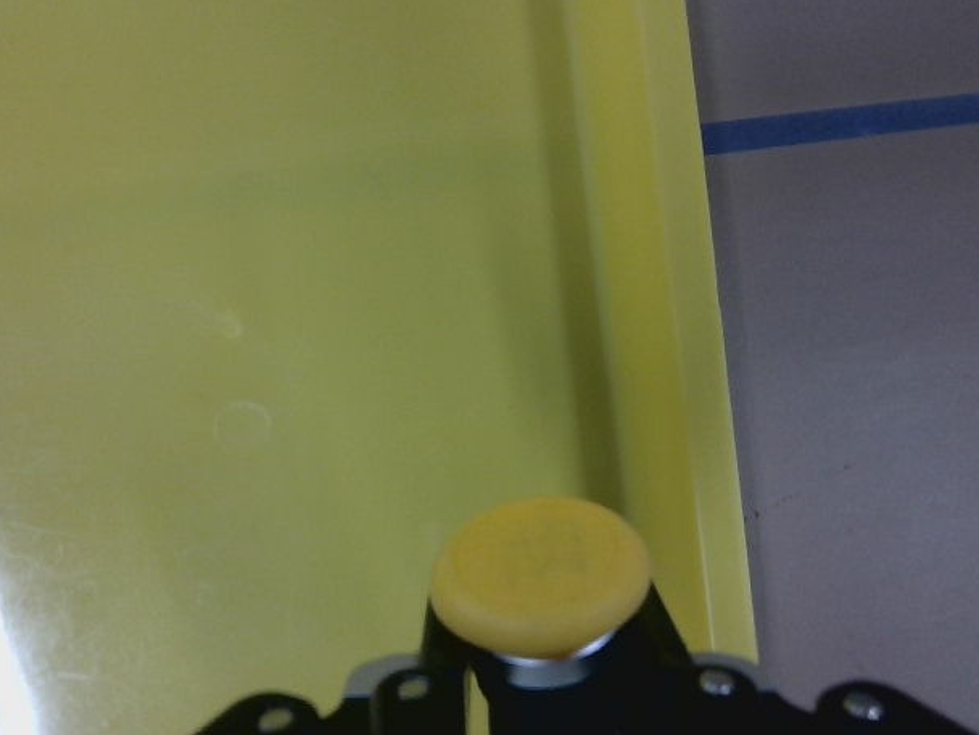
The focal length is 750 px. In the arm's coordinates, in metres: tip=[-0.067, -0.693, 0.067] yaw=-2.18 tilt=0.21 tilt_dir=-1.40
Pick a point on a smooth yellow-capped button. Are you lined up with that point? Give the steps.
Smooth yellow-capped button: pixel (541, 576)
Going straight down, the gripper lands at: (541, 621)
Gap right in the image ~ -0.005 m
Gap up in the image ~ 0.016 m
Image right, in the arm's axes = (cos(yaw), sin(yaw)) = (cos(-2.18), sin(-2.18)) = (-0.572, -0.820)
Image up, in the arm's axes = (-sin(yaw), cos(yaw)) = (0.820, -0.572)
Move = gap right * image right + gap up * image up = -0.005 * (-0.572, -0.820) + 0.016 * (0.820, -0.572) = (0.016, -0.005) m
Target = tip + move = (-0.067, -0.693) + (0.016, -0.005) = (-0.051, -0.698) m
Distance to move = sqrt(0.016**2 + (-0.005)**2) = 0.017 m
Lined up (within 0.02 m)? 0.017 < 0.02, so yes
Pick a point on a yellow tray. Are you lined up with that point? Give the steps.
Yellow tray: pixel (342, 271)
Going straight down, the gripper lands at: (541, 621)
Gap right in the image ~ -0.043 m
Gap up in the image ~ 0.084 m
Image right, in the arm's axes = (cos(yaw), sin(yaw)) = (cos(-2.18), sin(-2.18)) = (-0.572, -0.820)
Image up, in the arm's axes = (-sin(yaw), cos(yaw)) = (0.820, -0.572)
Move = gap right * image right + gap up * image up = -0.043 * (-0.572, -0.820) + 0.084 * (0.820, -0.572) = (0.093, -0.013) m
Target = tip + move = (-0.067, -0.693) + (0.093, -0.013) = (0.026, -0.706) m
Distance to move = sqrt(0.093**2 + (-0.013)**2) = 0.094 m
Lined up (within 0.02 m)? 0.094 >= 0.02, so no
